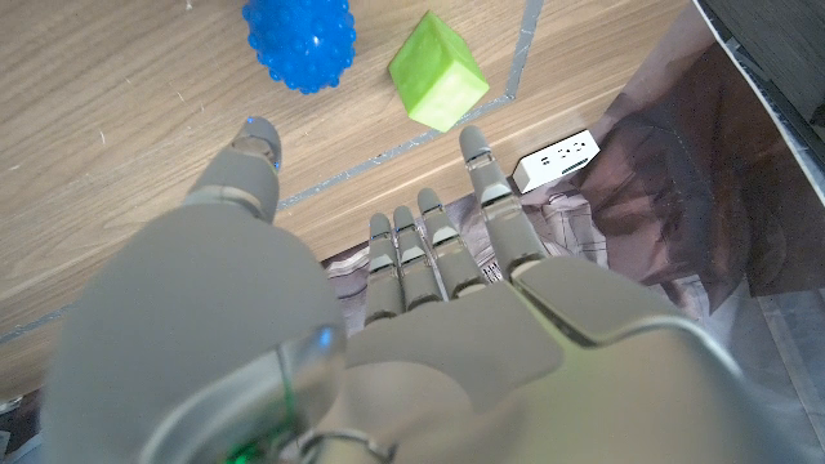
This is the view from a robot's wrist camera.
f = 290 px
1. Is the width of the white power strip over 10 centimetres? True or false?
False.
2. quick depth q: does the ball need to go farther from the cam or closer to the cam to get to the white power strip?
Farther.
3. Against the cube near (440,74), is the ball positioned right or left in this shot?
Left.
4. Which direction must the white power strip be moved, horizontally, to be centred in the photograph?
Left.
